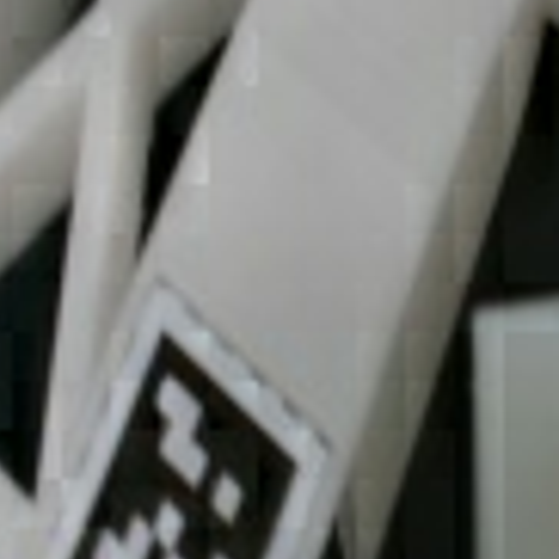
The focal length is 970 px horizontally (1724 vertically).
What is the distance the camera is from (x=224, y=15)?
0.15m

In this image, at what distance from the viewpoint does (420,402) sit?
14.0 centimetres

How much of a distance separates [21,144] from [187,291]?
0.106 feet

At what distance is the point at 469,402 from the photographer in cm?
14.3

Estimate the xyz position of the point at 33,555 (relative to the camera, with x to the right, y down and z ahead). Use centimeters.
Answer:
(-2.8, 1.8, 11.6)

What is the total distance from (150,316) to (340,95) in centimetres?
2.9

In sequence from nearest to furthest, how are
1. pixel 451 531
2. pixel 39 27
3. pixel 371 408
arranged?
1. pixel 371 408
2. pixel 451 531
3. pixel 39 27

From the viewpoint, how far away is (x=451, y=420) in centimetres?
14.3

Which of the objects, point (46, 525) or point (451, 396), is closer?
point (46, 525)

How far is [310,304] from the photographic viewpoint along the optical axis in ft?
0.39

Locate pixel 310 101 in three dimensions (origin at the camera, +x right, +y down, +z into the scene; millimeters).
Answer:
(4, -13, 126)

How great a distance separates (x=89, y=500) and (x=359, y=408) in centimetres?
3.2

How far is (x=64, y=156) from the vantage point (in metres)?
0.14

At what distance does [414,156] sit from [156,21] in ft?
0.14

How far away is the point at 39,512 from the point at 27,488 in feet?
0.11

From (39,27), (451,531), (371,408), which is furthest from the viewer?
(39,27)

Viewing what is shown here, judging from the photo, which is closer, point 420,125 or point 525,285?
point 420,125

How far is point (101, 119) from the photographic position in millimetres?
140

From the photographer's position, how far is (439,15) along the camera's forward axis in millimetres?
127

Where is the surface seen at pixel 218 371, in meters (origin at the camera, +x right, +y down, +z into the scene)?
(-0.007, 0.006, 0.118)

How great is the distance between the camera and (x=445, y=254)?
5.08 inches

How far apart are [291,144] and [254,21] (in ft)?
0.04
